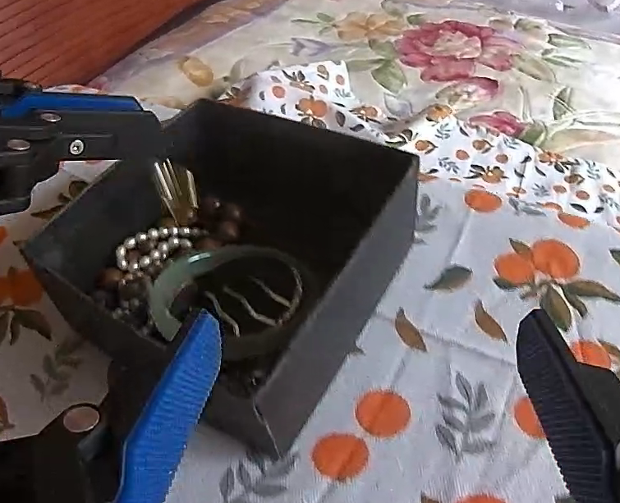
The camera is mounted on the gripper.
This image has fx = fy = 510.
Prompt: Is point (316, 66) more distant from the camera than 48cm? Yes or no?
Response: Yes

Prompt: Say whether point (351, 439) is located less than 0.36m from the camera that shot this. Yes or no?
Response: Yes

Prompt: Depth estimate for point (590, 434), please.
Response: 7.0cm

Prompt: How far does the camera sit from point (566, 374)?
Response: 8.4cm

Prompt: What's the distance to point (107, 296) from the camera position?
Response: 23.0cm

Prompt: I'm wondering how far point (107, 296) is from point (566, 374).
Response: 20.5cm

